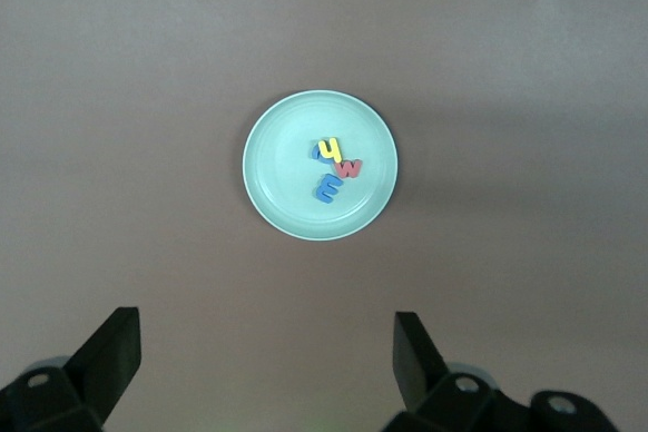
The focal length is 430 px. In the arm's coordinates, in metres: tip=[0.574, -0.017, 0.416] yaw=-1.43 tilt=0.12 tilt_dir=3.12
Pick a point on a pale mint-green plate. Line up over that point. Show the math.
Pale mint-green plate: pixel (283, 176)
Where the gripper would land: (293, 152)
Offset right in the picture ≈ -0.015 m
Offset up in the picture ≈ -0.033 m
Picture right, in the arm's axes = (cos(yaw), sin(yaw)) = (cos(-1.43), sin(-1.43)) = (0.140, -0.990)
Picture up, in the arm's axes = (-sin(yaw), cos(yaw)) = (0.990, 0.140)
Move = offset right × picture right + offset up × picture up = -0.015 × (0.140, -0.990) + (-0.033) × (0.990, 0.140) = (-0.035, 0.010) m
Goal = tip + move = (0.574, -0.017) + (-0.035, 0.010) = (0.539, -0.007) m
Length of the move = √((-0.035)² + 0.010²) = 0.036 m
Lined up before moving (within 0.02 m)? 0.036 ≥ 0.02, so no
